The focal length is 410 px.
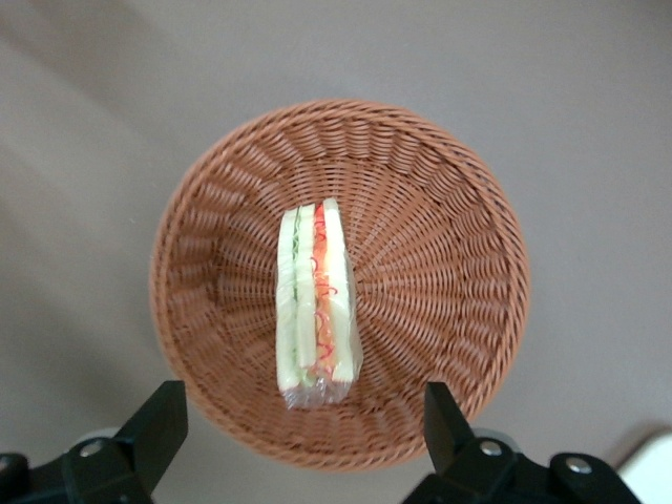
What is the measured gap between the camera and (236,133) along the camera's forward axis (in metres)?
0.306

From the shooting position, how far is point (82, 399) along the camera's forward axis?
38.3 cm

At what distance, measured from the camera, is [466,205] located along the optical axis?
326 millimetres

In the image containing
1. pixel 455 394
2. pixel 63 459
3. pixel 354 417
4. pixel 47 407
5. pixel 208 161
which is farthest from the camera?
pixel 47 407

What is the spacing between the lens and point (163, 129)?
1.168 feet

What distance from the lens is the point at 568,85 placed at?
0.348 m

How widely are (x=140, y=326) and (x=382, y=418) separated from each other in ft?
0.774

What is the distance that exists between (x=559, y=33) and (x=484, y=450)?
0.371 metres

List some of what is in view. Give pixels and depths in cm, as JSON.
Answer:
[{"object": "sandwich", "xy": [312, 306], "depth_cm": 26.8}]

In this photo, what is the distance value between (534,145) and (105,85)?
0.378 m

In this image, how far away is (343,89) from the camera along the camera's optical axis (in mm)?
351

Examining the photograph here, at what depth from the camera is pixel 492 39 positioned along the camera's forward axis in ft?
1.130

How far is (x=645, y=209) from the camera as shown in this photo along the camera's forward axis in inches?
14.13

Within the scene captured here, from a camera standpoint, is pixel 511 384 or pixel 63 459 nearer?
pixel 63 459

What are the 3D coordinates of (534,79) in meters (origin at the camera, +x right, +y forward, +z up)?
(0.168, 0.348, 0.153)

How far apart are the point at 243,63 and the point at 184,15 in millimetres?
63

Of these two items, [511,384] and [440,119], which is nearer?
[440,119]

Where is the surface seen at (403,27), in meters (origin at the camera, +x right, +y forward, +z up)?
(0.055, 0.344, 0.195)
